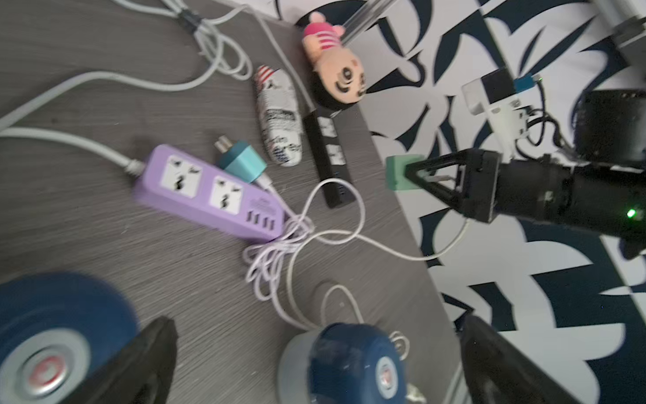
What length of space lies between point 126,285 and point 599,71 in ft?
2.41

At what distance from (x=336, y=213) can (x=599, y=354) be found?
1.760 feet

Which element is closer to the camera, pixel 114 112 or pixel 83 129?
pixel 83 129

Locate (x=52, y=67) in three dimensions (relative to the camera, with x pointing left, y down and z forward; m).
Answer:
(0.254, -0.118, 0.255)

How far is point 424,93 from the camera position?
666 millimetres

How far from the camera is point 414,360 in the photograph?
1.760 ft

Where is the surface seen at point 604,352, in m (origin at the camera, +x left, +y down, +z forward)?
(-0.502, 0.249, 0.580)

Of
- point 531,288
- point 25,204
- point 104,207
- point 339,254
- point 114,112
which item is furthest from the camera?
point 531,288

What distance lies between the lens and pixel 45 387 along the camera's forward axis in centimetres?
12.7

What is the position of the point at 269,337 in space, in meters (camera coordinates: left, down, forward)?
(0.060, 0.139, 0.345)

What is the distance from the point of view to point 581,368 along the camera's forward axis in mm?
604

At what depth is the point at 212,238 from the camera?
1.075 ft

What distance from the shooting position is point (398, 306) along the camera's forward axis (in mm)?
555

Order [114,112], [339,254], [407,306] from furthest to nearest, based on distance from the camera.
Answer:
1. [407,306]
2. [339,254]
3. [114,112]

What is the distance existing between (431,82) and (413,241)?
13.30 inches

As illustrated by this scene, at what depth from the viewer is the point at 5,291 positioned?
127 millimetres

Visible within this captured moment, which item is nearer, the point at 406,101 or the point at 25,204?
the point at 25,204

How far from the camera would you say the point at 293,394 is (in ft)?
1.04

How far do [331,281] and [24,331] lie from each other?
0.35 m

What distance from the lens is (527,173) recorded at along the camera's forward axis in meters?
0.29

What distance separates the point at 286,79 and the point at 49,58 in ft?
0.96

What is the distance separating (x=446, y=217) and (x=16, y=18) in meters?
0.74

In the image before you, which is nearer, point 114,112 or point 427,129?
point 114,112
